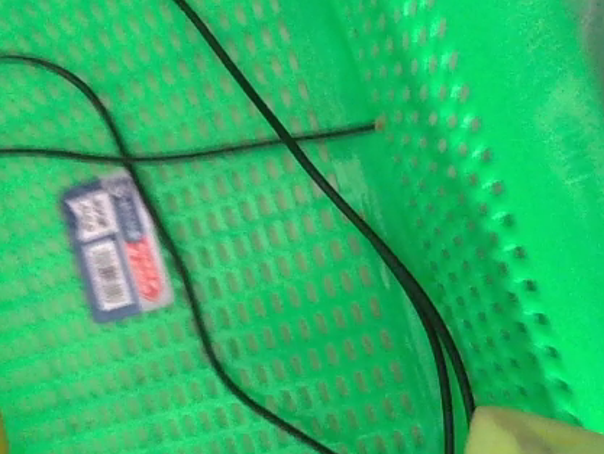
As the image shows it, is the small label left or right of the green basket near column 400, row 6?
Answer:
Left.
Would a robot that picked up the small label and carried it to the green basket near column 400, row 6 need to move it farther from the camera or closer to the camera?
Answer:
Closer.
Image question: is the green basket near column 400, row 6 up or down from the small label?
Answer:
Up.
